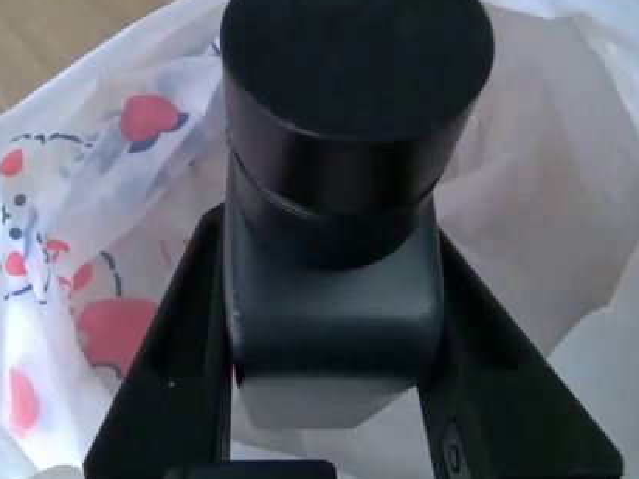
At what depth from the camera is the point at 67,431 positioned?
148 mm

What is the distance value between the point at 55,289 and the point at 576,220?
20.5 centimetres

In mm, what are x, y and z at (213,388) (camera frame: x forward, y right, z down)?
(78, -17, 23)

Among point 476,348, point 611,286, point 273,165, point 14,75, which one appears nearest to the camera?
point 273,165

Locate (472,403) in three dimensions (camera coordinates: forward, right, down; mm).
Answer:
(77, 22, 24)

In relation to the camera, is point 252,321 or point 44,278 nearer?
point 252,321

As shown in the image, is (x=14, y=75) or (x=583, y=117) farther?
(x=14, y=75)

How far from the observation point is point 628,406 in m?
0.167

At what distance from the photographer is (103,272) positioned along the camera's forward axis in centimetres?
21.7

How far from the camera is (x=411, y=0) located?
60mm

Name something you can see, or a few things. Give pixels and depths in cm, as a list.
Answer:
- bag (53, 233): 18.5 cm
- bottle (355, 93): 5.4 cm

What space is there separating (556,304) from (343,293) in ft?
0.528

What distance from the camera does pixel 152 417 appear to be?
0.072 metres

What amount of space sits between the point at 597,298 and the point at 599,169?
53mm

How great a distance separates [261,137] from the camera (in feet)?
0.187

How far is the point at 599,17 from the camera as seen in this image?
18.0 centimetres

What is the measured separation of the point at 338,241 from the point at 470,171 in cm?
17.4

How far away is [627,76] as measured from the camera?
198 mm
